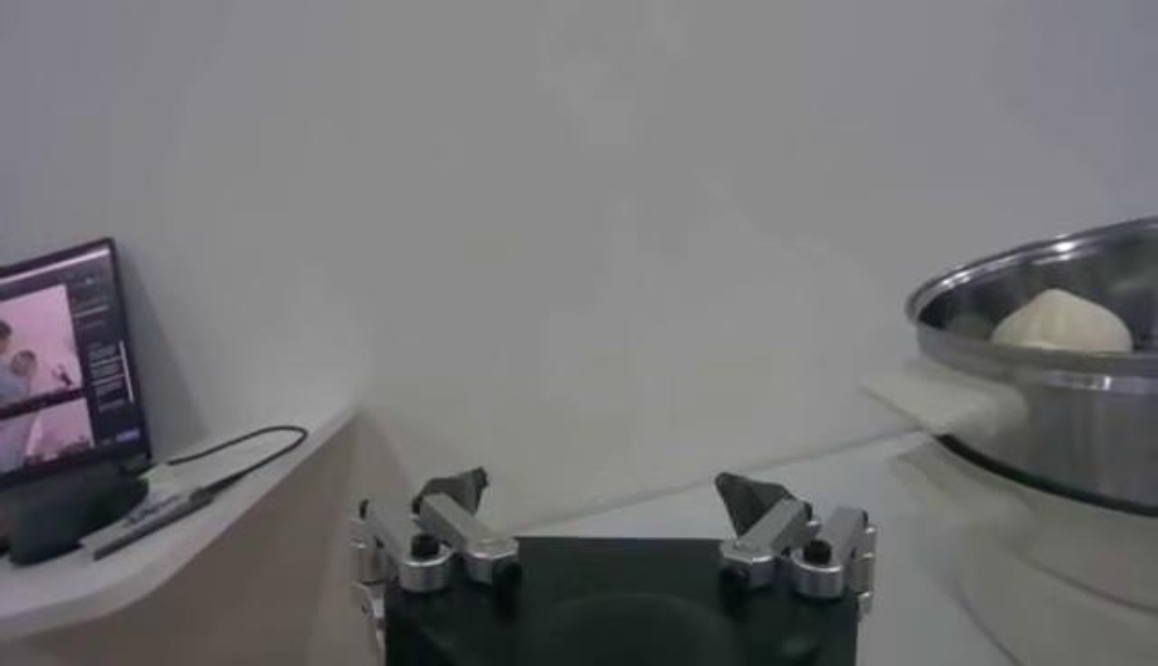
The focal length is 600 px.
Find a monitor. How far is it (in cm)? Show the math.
Pixel: (69, 390)
Edges: (39, 260), (75, 467)
Span in the image = √((75 - 39)² + (467 - 260)²) = 210 px
Actual span ≈ 23.8 cm
Depth = focal length · actual span / span in the image = 600 · 23.8 / 210 = 68.0 cm
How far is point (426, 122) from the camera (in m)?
0.624
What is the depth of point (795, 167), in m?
0.611
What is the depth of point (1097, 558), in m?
0.287
